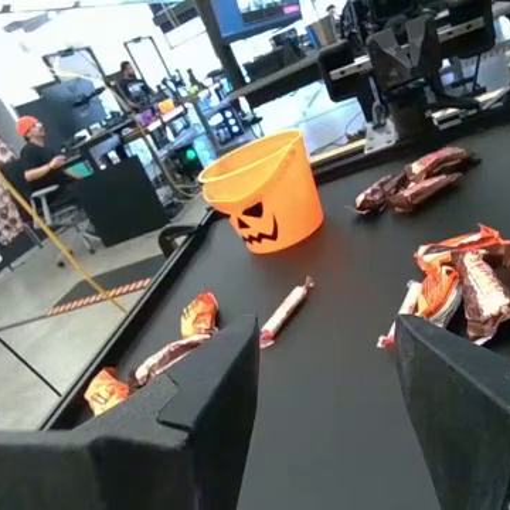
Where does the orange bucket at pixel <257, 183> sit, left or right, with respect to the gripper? left
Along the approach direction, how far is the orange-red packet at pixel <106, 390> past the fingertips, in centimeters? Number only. 26
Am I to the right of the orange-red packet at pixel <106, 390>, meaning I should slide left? yes
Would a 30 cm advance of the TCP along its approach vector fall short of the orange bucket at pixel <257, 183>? yes
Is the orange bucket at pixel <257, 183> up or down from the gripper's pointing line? down
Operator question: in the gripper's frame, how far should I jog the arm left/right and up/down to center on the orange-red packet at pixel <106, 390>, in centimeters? left 18 and down 20
